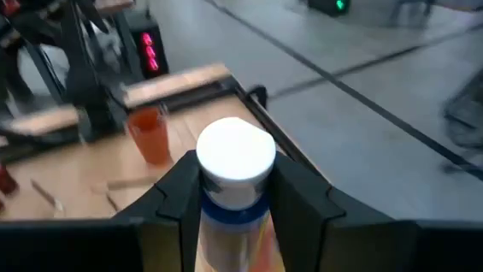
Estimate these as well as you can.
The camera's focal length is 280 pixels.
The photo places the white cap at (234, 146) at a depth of 9 centimeters.
